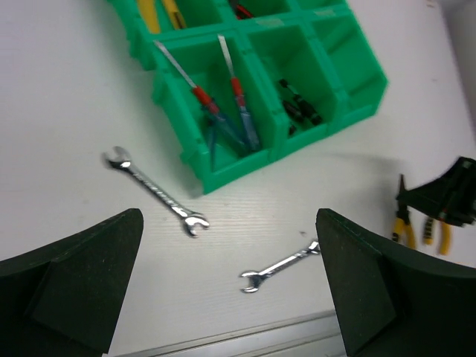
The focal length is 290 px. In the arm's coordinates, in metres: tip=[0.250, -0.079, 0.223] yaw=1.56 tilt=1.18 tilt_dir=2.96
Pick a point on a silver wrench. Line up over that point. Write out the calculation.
Silver wrench: at (190, 219)
Going straight down, the gripper lands at: (163, 242)
Offset right in the image ~ 0.032 m
Offset up in the image ~ 0.030 m
Image right, in the arm's axes = (cos(yaw), sin(yaw)) = (cos(1.56), sin(1.56)) = (0.011, 1.000)
Image up, in the arm's axes = (-sin(yaw), cos(yaw)) = (-1.000, 0.011)
Move = offset right * image right + offset up * image up = 0.032 * (0.011, 1.000) + 0.030 * (-1.000, 0.011) = (-0.030, 0.032) m
New position = tip + move = (0.250, -0.079) + (-0.030, 0.032) = (0.220, -0.047) m
Distance to move = sqrt((-0.030)**2 + 0.032**2) = 0.044 m
Lined up already (within 0.02 m)? 0.044 >= 0.02, so no
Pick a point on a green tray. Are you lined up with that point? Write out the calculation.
Green tray: at (308, 42)
Going straight down, the gripper lands at: (163, 242)
Offset right in the image ~ 0.178 m
Offset up in the image ~ 0.287 m
Image right, in the arm's axes = (cos(yaw), sin(yaw)) = (cos(1.56), sin(1.56)) = (0.011, 1.000)
Image up, in the arm's axes = (-sin(yaw), cos(yaw)) = (-1.000, 0.011)
Move = offset right * image right + offset up * image up = 0.178 * (0.011, 1.000) + 0.287 * (-1.000, 0.011) = (-0.285, 0.181) m
New position = tip + move = (0.250, -0.079) + (-0.285, 0.181) = (-0.035, 0.102) m
Distance to move = sqrt((-0.285)**2 + 0.181**2) = 0.338 m
Lined up (within 0.02 m)? 0.338 >= 0.02, so no
